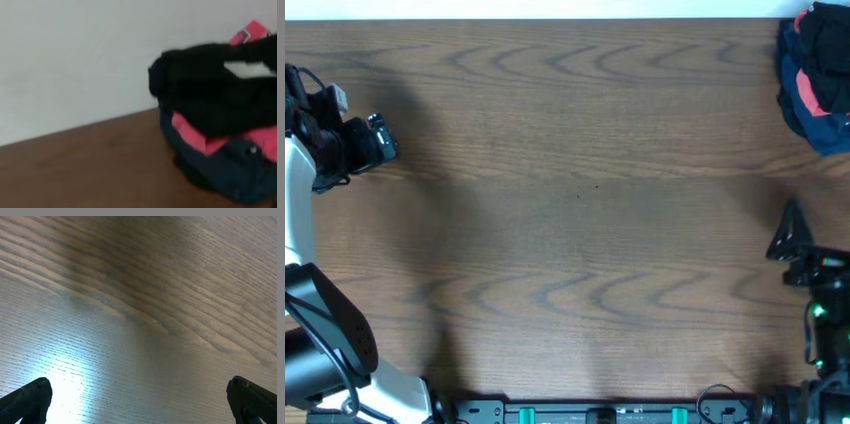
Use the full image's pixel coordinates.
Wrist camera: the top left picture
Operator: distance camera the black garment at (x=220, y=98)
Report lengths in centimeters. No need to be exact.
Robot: 39
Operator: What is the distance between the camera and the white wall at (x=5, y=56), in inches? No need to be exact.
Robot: 22
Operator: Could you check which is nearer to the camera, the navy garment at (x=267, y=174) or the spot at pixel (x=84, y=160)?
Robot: navy garment at (x=267, y=174)
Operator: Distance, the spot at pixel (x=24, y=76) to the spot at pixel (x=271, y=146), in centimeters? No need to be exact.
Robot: 45
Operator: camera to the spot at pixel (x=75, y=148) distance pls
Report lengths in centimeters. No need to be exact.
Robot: 59
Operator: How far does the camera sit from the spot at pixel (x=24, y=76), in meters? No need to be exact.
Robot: 0.59
